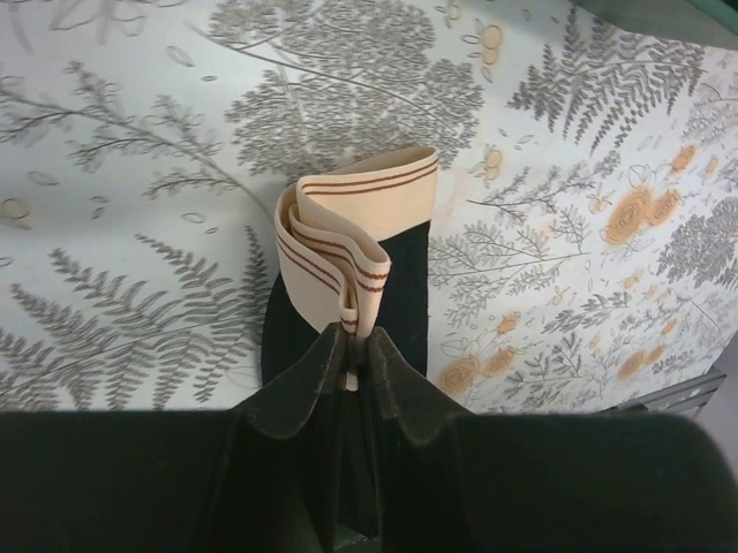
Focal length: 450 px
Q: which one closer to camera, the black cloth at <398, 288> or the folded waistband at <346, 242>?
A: The folded waistband.
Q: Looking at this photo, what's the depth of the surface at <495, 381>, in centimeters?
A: Around 36.0 centimeters.
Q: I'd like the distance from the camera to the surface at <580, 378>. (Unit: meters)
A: Around 0.433 meters.
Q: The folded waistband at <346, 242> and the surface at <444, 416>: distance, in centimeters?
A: Around 7.9 centimeters.
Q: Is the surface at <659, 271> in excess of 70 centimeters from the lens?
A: No.
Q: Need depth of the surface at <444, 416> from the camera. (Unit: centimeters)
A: Around 7.6 centimeters.
